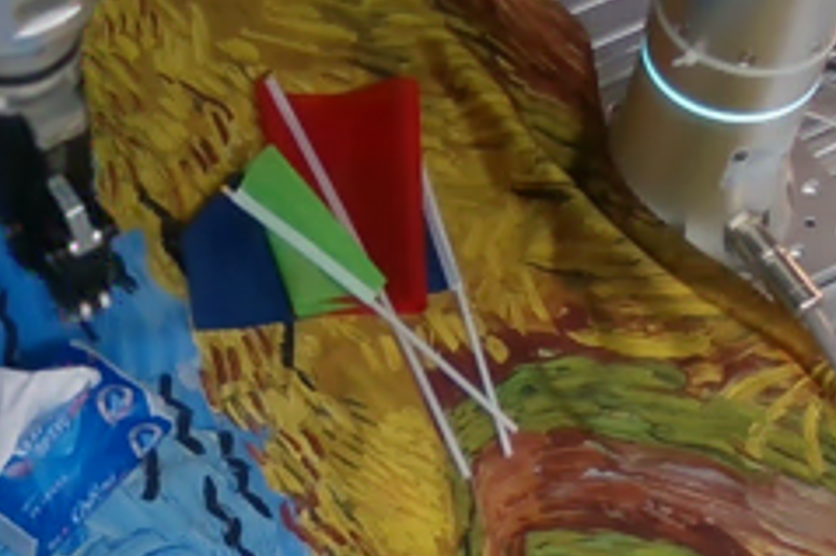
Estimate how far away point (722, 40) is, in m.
1.029
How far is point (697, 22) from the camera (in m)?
1.032
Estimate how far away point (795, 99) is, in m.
1.078
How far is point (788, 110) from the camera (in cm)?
108.5
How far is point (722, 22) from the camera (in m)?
1.018
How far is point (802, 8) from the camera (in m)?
0.995
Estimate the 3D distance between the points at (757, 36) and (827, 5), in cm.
4.5
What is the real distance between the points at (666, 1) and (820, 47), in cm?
10.3
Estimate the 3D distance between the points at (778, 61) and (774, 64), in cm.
0.3
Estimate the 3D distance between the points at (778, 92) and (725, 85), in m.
0.036
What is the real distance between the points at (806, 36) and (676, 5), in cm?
8.4
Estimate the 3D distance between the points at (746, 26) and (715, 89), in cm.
5.9
